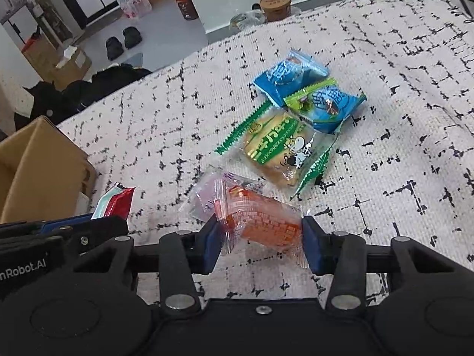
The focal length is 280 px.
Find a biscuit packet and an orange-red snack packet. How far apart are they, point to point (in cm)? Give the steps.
Biscuit packet: at (286, 151), depth ~ 20.4 cm
Orange-red snack packet: at (256, 218), depth ~ 13.0 cm
Difference in the image plane ~ 3.7 cm
Depth difference = 20.4 - 13.0 = 7.4 cm
Straight-line distance = sqrt(difference in the image plane**2 + depth difference**2) = sqrt(3.7**2 + 7.4**2) = 8.3 cm
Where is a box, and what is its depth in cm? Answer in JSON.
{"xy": [33, 175], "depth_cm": 19.6}
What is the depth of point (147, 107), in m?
0.33
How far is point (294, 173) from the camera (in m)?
0.20
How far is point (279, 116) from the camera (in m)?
0.22
